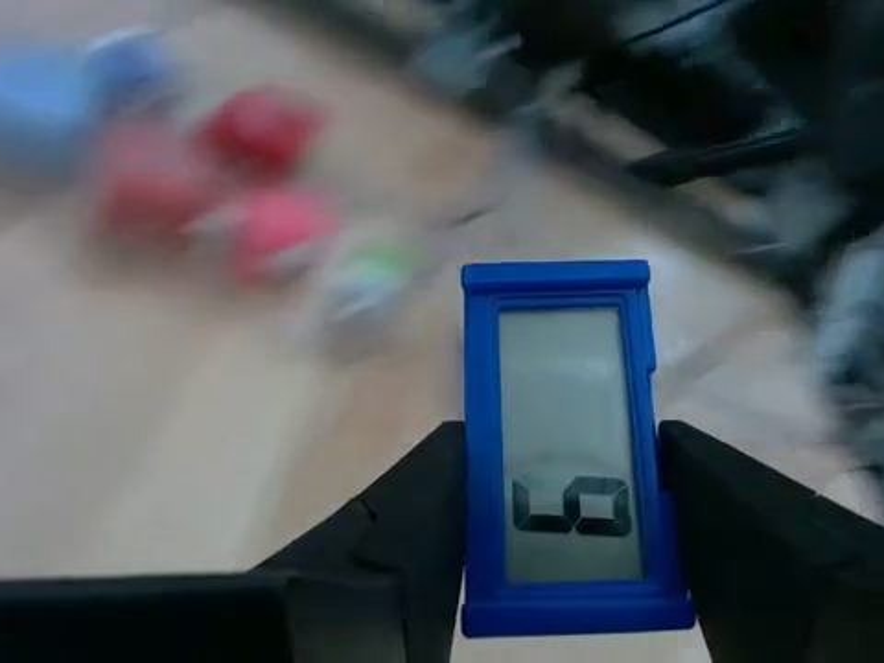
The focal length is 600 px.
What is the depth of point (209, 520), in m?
0.211
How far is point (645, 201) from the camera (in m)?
0.547
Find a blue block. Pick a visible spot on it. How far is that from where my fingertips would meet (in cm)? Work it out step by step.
Where the fingertips would meet: at (561, 441), depth ≈ 11.0 cm
Blue block: at (19, 116), depth ≈ 23.8 cm
Ahead = object depth − fingertip depth = 23.8 − 11.0 = 12.8 cm
Right of the fingertips ≈ -20.6 cm
Down from the fingertips ≈ -10.8 cm
Total distance = √(ahead² + right² + down²) = √(12.8² + (-20.6)² + (-10.8)²) = 26.5 cm
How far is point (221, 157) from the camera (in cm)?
31.0
